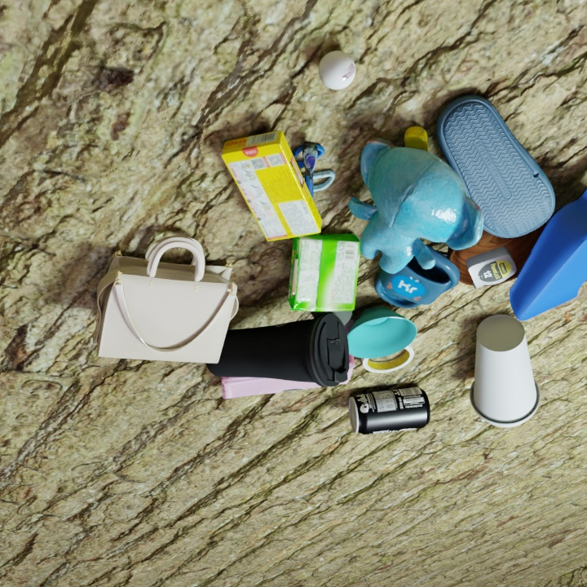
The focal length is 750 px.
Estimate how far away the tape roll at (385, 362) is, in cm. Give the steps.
Edge pixels: (361, 366), (414, 351)
True size ≈ 9.8 cm
Apparent size = √((414 - 361)² + (366 - 351)²) = 55 px
Distance from the camera = focal length · true size / apparent size = 750 · 9.8 / 55 = 133.6 cm
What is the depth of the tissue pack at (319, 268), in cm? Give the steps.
Edge pixels: (324, 234), (324, 312)
True size ≈ 11.0 cm
Apparent size = 312 - 234 = 78 px
Distance from the camera = focal length · true size / apparent size = 750 · 11.0 / 78 = 105.8 cm
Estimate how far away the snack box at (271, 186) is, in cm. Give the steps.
Edge pixels: (249, 136), (294, 237)
True size ≈ 13.6 cm
Apparent size = √((294 - 249)² + (237 - 136)²) = 111 px
Distance from the camera = focal length · true size / apparent size = 750 · 13.6 / 111 = 91.9 cm
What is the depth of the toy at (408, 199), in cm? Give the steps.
Edge pixels: (348, 207), (478, 207)
True size ≈ 16.4 cm
Apparent size = 478 - 348 = 130 px
Distance from the camera = focal length · true size / apparent size = 750 · 16.4 / 130 = 94.6 cm
